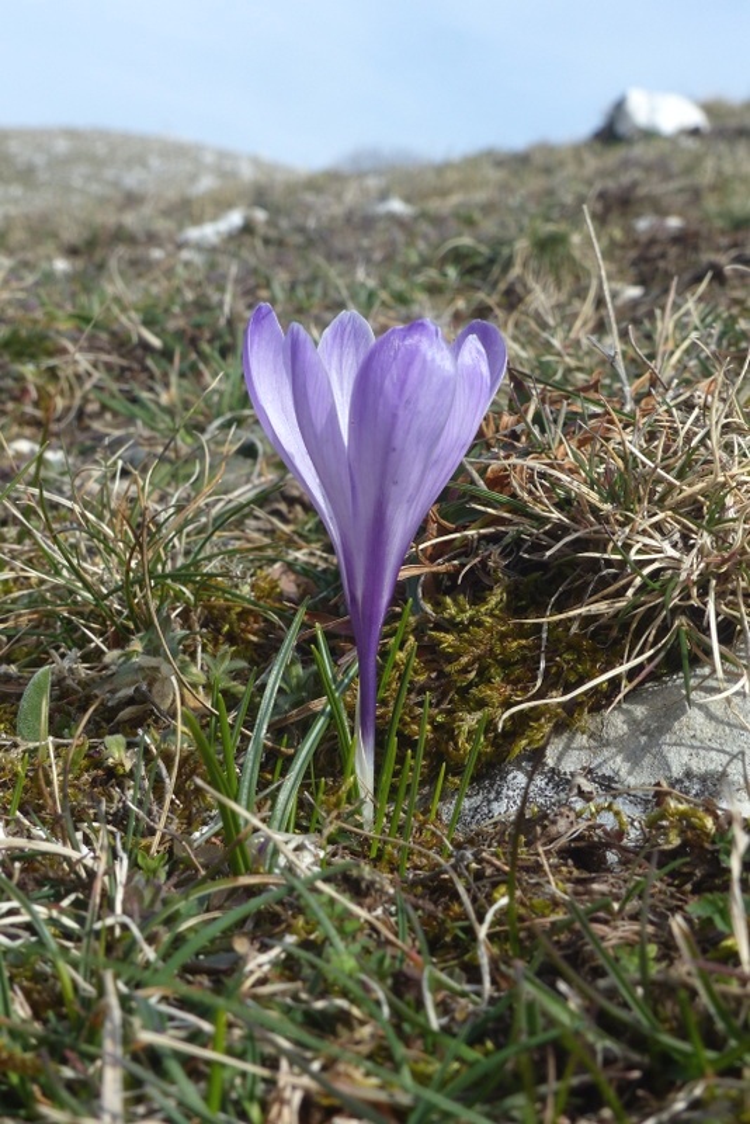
how big is the small stone at (652, 115) lengthwise
In feet, please.
Answer:
Approximately 1.0 feet.
camera to the small stone at (652, 115) distance pls
In feet, please.
Answer:
Approximately 15.8 feet.
